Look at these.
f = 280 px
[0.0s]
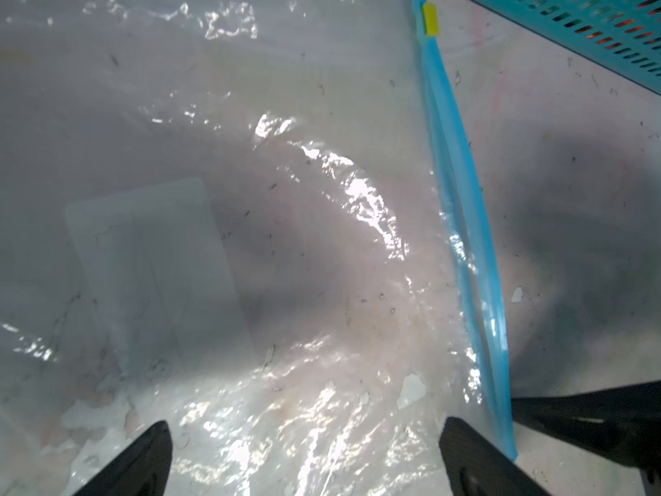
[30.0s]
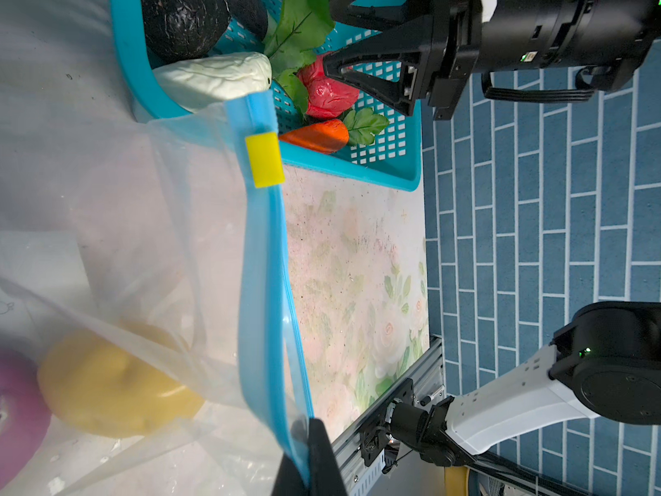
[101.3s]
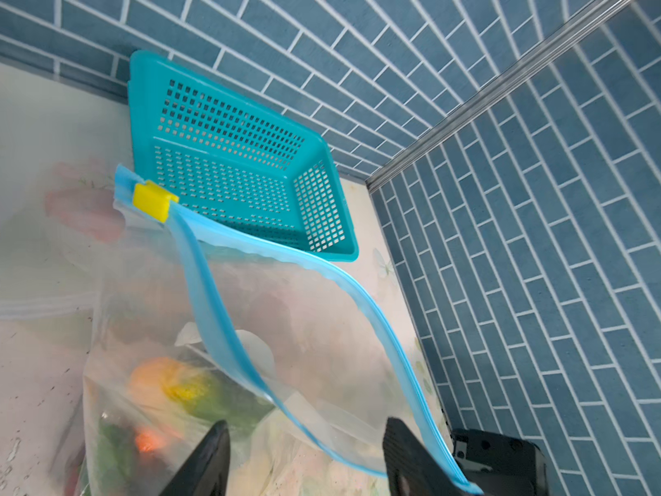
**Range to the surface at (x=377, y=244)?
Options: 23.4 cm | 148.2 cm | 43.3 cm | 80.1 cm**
80.1 cm

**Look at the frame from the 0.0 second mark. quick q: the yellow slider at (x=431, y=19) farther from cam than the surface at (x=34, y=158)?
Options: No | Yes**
Yes

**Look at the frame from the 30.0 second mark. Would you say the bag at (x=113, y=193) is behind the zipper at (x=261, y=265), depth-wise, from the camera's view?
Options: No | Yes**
Yes

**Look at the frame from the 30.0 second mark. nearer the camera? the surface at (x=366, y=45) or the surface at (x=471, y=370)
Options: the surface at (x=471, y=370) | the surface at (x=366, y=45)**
the surface at (x=366, y=45)

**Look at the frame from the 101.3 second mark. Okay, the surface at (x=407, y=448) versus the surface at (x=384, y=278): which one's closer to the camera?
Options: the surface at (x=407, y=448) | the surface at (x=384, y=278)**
the surface at (x=407, y=448)

